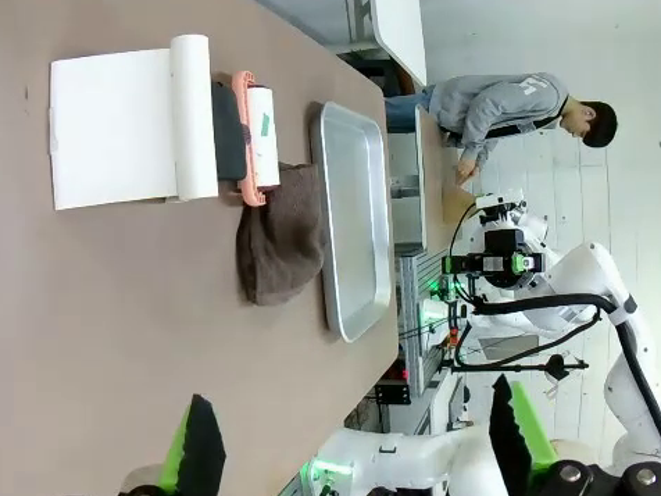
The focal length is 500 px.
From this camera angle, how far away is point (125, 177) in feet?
1.04

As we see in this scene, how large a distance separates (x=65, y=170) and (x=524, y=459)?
1.045 ft

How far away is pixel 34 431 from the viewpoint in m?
0.27

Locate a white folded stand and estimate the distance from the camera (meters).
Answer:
(113,125), 0.311 meters

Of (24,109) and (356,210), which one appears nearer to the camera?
(24,109)

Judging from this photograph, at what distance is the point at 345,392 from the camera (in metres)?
0.80

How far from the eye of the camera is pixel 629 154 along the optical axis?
332.9 centimetres

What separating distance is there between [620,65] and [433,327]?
2.74m

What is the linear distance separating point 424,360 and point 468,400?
41.99 inches

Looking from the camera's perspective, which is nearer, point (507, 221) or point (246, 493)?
point (246, 493)

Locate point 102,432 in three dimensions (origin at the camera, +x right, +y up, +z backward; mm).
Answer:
(-171, -134, -328)

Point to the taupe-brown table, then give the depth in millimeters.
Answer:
(15,304), 272 millimeters

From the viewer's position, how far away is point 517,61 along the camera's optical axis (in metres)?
3.62

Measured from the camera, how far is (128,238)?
373 millimetres

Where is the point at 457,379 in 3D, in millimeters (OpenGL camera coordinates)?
(698, -725, -2631)

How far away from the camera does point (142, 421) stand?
37.0 cm

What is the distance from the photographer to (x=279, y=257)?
56.2 centimetres

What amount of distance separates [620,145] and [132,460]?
3.95 meters

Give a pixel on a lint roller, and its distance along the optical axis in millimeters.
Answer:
(261,136), 501 millimeters

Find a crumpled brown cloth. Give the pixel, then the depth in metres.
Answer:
(279,242), 0.556 metres

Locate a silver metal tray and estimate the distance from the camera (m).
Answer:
(356, 221), 0.887 m

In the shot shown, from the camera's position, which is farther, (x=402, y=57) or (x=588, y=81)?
(x=588, y=81)
